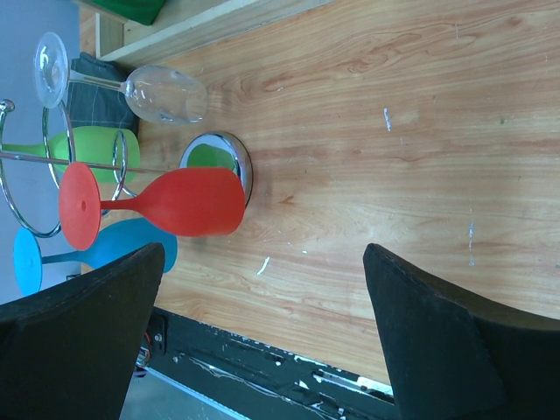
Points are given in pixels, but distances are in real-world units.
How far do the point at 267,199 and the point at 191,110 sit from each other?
153 millimetres

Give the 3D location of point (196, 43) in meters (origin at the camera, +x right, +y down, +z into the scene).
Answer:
(-0.128, -0.259, 0.533)

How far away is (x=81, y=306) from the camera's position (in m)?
0.088

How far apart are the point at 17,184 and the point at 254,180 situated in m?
0.614

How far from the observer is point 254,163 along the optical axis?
0.485 m

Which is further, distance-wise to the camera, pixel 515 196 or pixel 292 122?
pixel 292 122

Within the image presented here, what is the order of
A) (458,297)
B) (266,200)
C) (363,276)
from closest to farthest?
(458,297), (363,276), (266,200)

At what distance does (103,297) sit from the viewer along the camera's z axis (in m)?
0.099

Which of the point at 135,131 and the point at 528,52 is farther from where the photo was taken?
the point at 135,131

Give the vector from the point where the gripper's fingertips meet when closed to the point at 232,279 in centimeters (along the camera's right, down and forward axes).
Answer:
(-6.2, 8.9, 36.6)

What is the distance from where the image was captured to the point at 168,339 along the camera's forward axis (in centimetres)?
60.5

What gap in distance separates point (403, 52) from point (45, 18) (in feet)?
2.778

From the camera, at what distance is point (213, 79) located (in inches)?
20.93

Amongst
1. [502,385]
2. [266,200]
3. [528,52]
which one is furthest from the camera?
[266,200]

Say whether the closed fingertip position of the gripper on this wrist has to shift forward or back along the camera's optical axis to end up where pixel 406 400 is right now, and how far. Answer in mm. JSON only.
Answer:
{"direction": "back", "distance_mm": 46}

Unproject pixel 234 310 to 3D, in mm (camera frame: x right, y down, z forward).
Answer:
(-65, 155, 513)

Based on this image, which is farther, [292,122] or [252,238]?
[252,238]

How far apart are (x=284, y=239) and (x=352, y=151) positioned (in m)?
0.145

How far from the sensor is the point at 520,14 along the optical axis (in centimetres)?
30.2

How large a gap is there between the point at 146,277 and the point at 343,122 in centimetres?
32.8

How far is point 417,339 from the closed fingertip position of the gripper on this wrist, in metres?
0.073

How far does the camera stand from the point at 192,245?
566mm

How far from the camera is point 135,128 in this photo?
64.4 centimetres

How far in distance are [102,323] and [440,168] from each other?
334 millimetres

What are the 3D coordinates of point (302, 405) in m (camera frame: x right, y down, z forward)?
(0.033, 0.259, 0.442)

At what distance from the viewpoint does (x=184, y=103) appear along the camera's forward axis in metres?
0.428

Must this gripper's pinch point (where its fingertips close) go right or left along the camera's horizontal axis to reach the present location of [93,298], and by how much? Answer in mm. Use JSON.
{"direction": "left", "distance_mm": 44}
